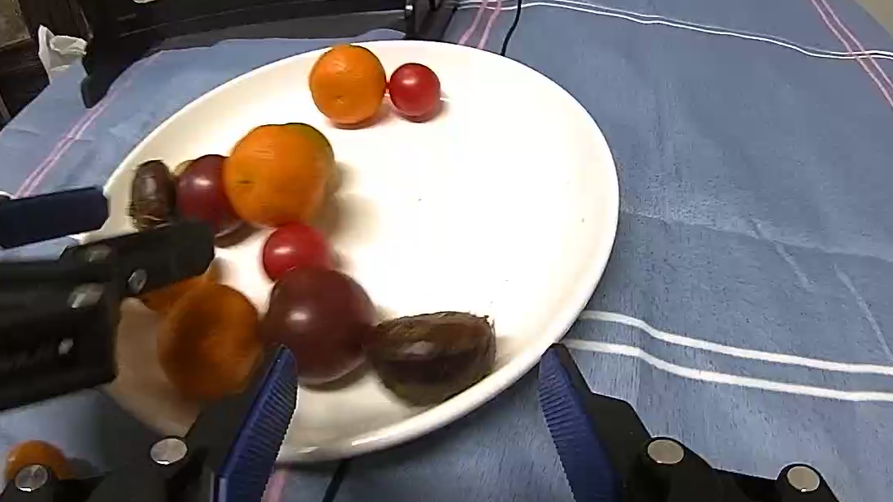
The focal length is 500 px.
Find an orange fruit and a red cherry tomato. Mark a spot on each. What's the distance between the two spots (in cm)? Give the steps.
Orange fruit: at (346, 82), depth ≈ 26.2 cm
Red cherry tomato: at (414, 85), depth ≈ 26.7 cm
Difference across the image ≈ 3.7 cm
Depth difference = 26.7 - 26.2 = 0.5 cm
Straight-line distance = √(difference across the image² + depth difference²) = √(3.7² + 0.5²) = 3.7 cm
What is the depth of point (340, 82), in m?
0.262
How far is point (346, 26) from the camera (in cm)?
40.6
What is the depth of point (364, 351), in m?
0.159
